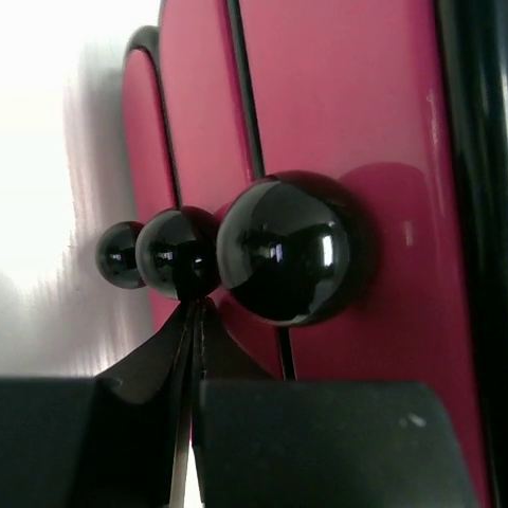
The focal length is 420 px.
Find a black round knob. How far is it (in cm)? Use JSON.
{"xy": [295, 238], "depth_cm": 7.3}
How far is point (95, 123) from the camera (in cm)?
21.2
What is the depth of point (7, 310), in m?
0.194
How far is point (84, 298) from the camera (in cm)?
20.9
